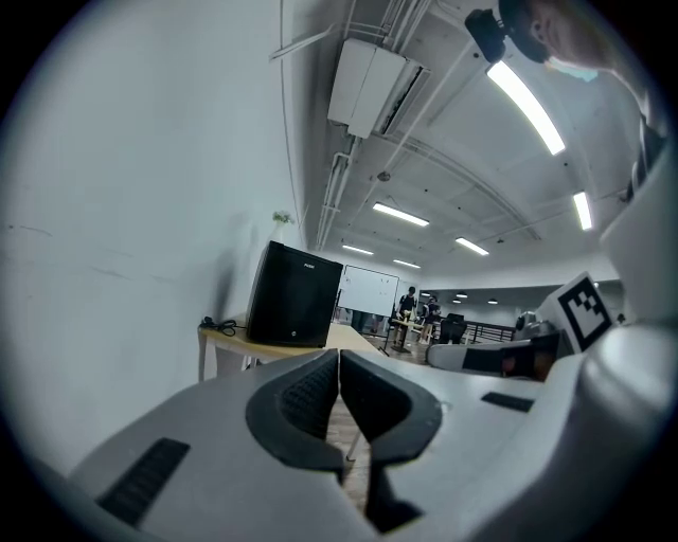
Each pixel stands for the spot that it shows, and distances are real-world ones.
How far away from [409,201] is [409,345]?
383.7cm

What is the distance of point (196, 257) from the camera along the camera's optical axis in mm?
527

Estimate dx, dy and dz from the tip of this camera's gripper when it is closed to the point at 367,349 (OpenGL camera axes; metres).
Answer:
(0.185, -0.474, -0.885)

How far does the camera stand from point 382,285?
3390 mm

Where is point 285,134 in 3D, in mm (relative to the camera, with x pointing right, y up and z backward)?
(-414, 1078, -1001)

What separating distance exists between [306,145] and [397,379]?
8.037ft

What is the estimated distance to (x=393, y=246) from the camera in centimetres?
523.0

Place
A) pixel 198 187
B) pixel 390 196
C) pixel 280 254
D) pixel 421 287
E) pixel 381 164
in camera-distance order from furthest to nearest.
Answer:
pixel 421 287, pixel 390 196, pixel 381 164, pixel 280 254, pixel 198 187

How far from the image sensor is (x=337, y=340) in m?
1.08

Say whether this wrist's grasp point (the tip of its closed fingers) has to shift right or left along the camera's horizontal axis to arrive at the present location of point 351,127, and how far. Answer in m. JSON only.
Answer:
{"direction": "right", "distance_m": 0.140}

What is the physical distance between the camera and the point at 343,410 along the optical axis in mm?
1207

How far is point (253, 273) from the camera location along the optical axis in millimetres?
1216

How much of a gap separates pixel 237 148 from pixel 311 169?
8.264ft

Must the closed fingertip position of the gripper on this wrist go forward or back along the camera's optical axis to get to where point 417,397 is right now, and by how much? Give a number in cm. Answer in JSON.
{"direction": "back", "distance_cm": 6.1}

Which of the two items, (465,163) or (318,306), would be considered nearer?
(318,306)

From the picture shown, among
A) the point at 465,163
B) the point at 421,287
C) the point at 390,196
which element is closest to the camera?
the point at 465,163

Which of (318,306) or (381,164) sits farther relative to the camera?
(381,164)

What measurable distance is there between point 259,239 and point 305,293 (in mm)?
716

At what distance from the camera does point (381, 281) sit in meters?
3.41

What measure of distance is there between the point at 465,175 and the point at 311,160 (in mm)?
2691

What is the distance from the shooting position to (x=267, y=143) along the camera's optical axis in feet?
2.63

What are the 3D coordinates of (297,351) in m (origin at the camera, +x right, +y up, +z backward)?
(-0.199, -0.394, -0.716)

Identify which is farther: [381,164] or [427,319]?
[427,319]

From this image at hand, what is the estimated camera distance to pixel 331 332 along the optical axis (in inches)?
49.91

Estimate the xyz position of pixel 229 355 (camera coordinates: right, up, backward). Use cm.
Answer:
(-86.3, -66.9, -104.0)

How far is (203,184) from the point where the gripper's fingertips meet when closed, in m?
0.72

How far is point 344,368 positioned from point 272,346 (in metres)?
0.75
